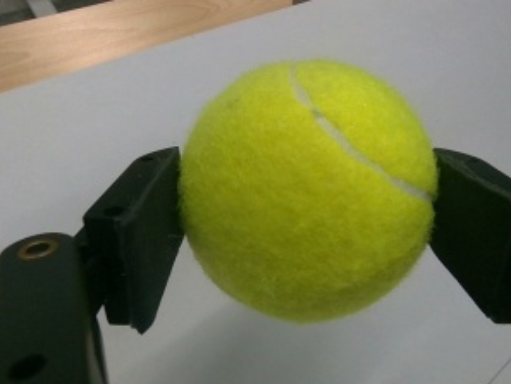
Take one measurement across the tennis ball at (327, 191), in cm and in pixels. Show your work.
Physical size: about 6.6 cm
Edge pixels: (179, 191), (436, 191)
Size in the image = 436 - 179 = 257 px
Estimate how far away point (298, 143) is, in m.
0.08
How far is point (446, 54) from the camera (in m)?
0.33
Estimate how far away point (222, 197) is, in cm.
8.8
